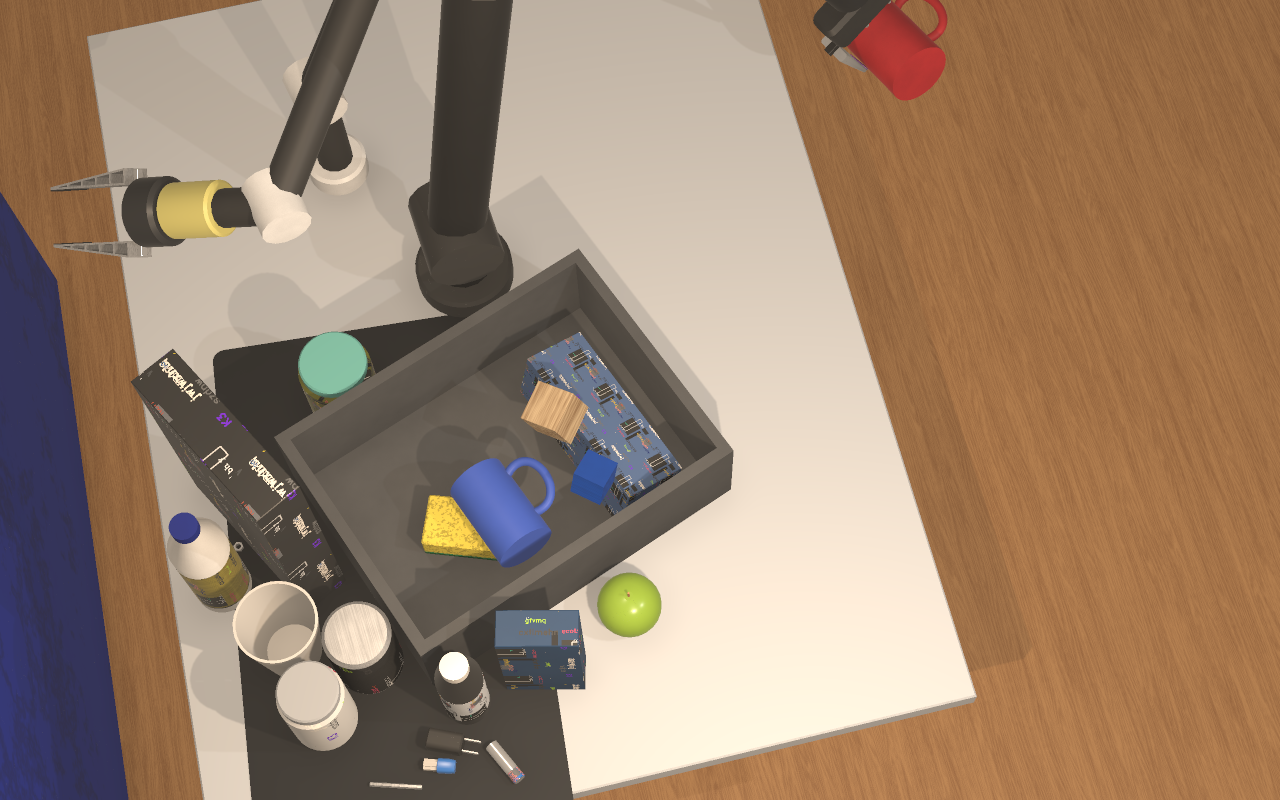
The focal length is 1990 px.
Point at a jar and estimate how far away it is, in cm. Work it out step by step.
Position in the image: (316, 705)
Edges: (288, 724), (344, 686)
Apparent size = √((344 − 288)² + (724 − 686)²) = 68 px
True size ≈ 6.8 cm
Distance from the camera = focal length × true size / apparent size = 1990 × 6.8 / 68 = 199.0 cm
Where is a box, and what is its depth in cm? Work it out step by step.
Position in the image: (604, 420)
Edges: (543, 350), (647, 492)
Apparent size = √((647 − 543)² + (492 − 350)²) = 176 px
True size ≈ 20.6 cm
Distance from the camera = focal length × true size / apparent size = 1990 × 20.6 / 176 = 232.9 cm
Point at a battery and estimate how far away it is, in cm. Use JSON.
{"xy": [505, 762], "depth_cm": 213.1}
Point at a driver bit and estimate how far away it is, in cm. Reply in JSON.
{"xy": [396, 785], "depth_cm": 213.4}
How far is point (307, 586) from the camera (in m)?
2.16
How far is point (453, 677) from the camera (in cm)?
203.2
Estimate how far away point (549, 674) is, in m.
2.12
